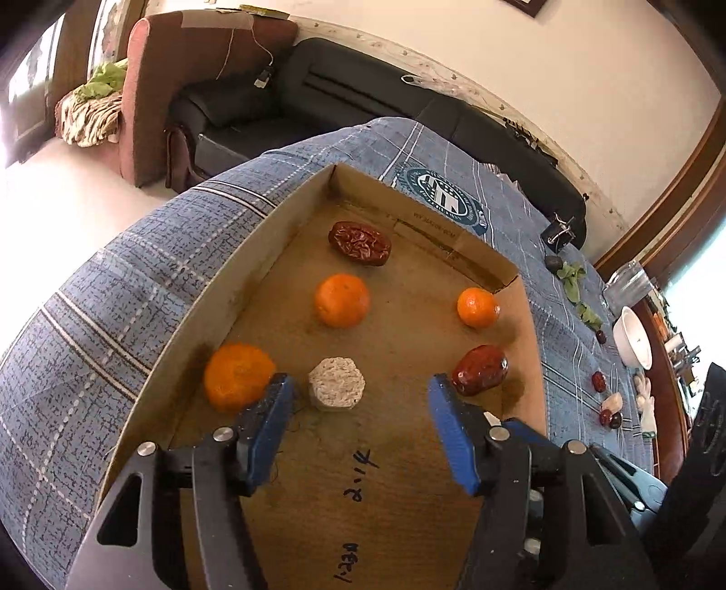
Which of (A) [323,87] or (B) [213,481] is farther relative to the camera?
(A) [323,87]

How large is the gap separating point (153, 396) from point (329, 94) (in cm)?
146.5

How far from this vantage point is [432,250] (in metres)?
0.244

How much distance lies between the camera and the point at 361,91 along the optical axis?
3.451 ft

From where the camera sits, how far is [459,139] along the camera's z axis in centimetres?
106.0

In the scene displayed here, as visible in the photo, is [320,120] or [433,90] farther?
[320,120]

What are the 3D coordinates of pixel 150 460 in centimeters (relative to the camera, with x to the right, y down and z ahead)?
(-6.2, 4.5, 5.4)

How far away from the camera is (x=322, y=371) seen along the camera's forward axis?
0.126 metres

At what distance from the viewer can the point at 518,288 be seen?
0.767ft

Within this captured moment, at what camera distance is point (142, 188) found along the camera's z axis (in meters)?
1.025

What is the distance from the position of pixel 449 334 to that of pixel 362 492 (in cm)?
12.7

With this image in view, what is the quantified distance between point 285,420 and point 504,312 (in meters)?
0.219

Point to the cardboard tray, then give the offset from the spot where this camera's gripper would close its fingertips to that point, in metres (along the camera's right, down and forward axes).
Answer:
(254, 254), offset (-0.057, -0.062, 0.009)

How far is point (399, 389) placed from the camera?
0.512 ft

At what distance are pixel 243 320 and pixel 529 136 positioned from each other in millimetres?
1584

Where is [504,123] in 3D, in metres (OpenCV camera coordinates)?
(0.723, -0.920, 1.050)

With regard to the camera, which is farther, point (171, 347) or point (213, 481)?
point (171, 347)

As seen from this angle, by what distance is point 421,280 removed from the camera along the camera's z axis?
0.720 feet
